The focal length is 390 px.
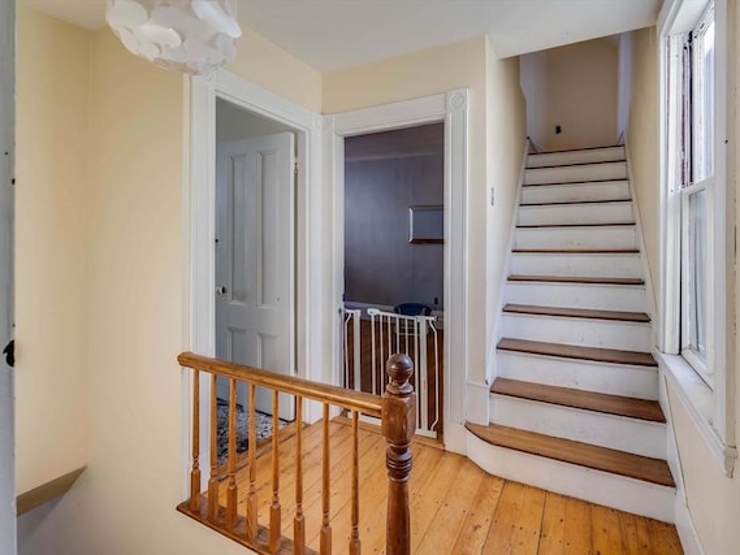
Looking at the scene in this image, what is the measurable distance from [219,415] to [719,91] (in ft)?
10.7

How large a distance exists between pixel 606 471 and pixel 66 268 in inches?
115

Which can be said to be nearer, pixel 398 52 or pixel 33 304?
pixel 33 304

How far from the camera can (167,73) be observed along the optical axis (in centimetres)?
188

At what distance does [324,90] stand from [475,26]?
3.53ft

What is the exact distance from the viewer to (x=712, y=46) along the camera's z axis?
1.60 m

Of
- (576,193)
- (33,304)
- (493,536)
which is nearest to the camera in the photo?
(493,536)

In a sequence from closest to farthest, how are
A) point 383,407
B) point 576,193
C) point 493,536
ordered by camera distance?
point 383,407 < point 493,536 < point 576,193

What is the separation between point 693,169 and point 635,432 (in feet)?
4.30

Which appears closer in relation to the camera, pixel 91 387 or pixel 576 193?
pixel 91 387

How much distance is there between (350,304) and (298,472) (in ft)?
16.2

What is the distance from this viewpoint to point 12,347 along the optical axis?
1.17 ft

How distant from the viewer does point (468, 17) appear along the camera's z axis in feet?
6.72

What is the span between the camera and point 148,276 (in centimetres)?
199

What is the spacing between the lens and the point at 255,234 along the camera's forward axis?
2806 mm

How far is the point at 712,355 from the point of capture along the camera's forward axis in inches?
59.1

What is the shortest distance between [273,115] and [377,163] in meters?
4.31

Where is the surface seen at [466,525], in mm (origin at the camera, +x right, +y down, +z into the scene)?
(432, 1114, 1750)

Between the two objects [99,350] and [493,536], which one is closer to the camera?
[493,536]

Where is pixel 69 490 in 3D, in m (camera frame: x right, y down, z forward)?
(-1.75, 1.25, 2.32)

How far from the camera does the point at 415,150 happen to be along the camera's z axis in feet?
19.5

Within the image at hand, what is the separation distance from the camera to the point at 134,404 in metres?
2.06

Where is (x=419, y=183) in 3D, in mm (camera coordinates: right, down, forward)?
(783, -1476, 6168)
